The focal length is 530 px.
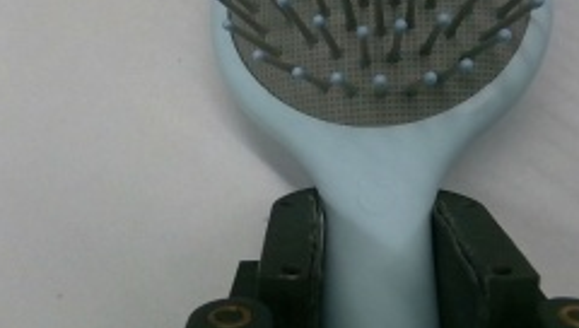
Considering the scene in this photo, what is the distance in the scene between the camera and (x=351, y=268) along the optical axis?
0.087m

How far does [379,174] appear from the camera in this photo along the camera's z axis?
9.1cm

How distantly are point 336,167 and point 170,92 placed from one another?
0.182ft

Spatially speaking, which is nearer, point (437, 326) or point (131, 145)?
point (437, 326)

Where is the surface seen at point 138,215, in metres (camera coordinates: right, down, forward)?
(-0.034, 0.012, 0.122)

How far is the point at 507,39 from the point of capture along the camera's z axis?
0.092 meters

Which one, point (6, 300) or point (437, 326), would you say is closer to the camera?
point (437, 326)

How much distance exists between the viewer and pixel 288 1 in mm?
90

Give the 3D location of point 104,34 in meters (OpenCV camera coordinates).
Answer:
(-0.045, -0.032, 0.135)

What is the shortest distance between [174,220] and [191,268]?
1.2 cm

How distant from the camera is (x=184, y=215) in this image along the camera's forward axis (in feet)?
0.395

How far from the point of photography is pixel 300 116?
0.096 metres

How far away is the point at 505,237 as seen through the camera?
7.7 centimetres

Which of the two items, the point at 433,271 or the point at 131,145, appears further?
the point at 131,145

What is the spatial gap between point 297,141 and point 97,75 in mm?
63

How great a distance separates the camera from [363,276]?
87 millimetres

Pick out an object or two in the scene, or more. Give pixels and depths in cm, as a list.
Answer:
- hairbrush (384, 56): 9.3 cm
